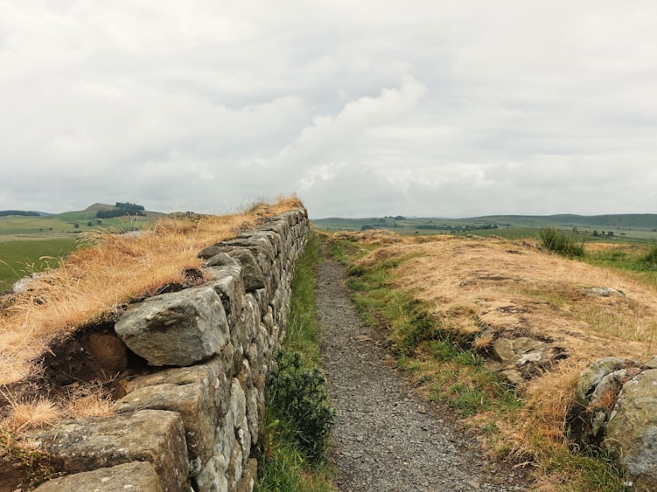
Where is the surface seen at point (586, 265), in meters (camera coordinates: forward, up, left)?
(19.58, -0.78, -10.35)

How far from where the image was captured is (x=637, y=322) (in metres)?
10.3

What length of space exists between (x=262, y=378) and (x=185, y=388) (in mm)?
3416

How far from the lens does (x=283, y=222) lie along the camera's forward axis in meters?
14.9

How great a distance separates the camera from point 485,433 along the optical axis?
722cm

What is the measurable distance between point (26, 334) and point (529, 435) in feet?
21.1

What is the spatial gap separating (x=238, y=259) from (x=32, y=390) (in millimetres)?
3817

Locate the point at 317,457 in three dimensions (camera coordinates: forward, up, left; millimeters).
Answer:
(6381, -2887, 164)

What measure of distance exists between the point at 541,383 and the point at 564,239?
67.2 feet

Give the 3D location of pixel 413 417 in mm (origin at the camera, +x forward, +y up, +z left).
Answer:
(8064, -2917, -1427)

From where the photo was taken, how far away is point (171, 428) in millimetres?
2816

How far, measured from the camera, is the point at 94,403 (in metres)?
3.27

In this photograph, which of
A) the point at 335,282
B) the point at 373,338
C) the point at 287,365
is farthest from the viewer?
the point at 335,282

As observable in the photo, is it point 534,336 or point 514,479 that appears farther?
point 534,336

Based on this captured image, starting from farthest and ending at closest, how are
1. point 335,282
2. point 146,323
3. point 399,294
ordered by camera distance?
point 335,282
point 399,294
point 146,323

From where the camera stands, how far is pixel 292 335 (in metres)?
11.2

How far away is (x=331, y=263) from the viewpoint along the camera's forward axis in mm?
24870

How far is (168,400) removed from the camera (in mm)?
3196

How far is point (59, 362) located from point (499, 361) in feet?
24.9

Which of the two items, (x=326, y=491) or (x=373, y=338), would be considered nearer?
(x=326, y=491)

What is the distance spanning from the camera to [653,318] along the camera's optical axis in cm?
1090

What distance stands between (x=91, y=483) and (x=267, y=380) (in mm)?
4901
